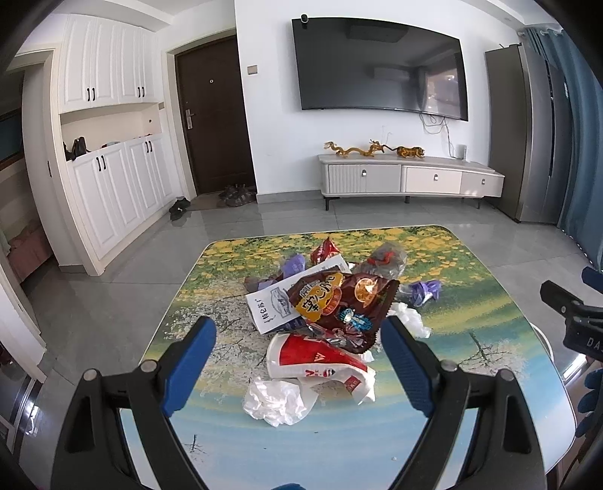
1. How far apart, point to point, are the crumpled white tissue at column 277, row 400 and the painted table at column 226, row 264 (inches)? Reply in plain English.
The direct distance between the crumpled white tissue at column 277, row 400 and the painted table at column 226, row 264 works out to 12.4 inches.
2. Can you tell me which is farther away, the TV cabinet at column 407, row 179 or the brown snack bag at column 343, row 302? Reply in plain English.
Out of the TV cabinet at column 407, row 179 and the brown snack bag at column 343, row 302, the one further from the camera is the TV cabinet.
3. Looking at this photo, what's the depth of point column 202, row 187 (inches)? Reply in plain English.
The estimated depth of point column 202, row 187 from the camera is 104.1 inches.
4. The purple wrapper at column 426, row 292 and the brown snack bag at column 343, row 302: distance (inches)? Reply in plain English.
Straight-line distance, the purple wrapper at column 426, row 292 to the brown snack bag at column 343, row 302: 5.7 inches.
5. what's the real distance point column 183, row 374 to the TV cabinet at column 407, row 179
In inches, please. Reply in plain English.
The segment joining point column 183, row 374 and the TV cabinet at column 407, row 179 has a length of 75.4 inches.
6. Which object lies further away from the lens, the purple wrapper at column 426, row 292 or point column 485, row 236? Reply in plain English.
Of the purple wrapper at column 426, row 292 and point column 485, row 236, the more remote from the camera is point column 485, row 236.
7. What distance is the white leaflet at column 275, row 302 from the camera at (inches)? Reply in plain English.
In camera coordinates, the white leaflet at column 275, row 302 has a depth of 10.9 inches.
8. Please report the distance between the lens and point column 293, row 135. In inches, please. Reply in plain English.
Point column 293, row 135 appears at a camera distance of 69.5 inches.
